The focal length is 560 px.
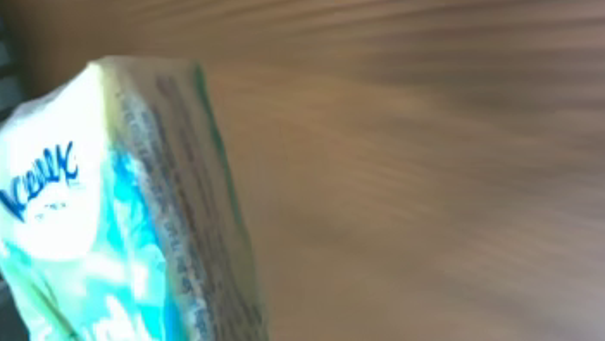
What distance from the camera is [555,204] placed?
0.18 m

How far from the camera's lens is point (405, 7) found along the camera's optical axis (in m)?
0.19

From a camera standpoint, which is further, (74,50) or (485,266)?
(74,50)

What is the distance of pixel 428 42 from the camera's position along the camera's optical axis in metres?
0.19

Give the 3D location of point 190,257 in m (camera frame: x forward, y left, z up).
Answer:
(0.080, 0.016, -0.013)

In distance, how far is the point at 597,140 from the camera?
0.17m

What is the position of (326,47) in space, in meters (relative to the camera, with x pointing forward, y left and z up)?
(0.223, -0.008, 0.047)

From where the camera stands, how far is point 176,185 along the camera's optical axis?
0.08 meters

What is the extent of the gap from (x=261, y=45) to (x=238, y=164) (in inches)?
2.74

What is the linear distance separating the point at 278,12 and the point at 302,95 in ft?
0.12

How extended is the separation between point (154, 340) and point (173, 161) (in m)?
0.03

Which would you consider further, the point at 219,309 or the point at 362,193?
the point at 362,193

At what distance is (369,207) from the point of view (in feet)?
0.78

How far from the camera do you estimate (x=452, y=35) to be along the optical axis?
0.607 feet

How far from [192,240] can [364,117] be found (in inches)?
5.86

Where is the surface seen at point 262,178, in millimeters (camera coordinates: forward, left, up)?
(282, 21, -4)

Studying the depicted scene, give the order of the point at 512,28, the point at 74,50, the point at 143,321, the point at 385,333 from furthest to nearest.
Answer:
the point at 74,50 > the point at 385,333 > the point at 512,28 > the point at 143,321

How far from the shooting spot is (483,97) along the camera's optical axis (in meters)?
0.18

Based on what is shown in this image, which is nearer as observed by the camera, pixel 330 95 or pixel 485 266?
pixel 485 266

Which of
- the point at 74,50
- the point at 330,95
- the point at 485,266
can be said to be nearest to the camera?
the point at 485,266

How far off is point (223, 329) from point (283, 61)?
174 mm

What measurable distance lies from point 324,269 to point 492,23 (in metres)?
0.14

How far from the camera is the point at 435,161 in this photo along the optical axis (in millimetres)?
206
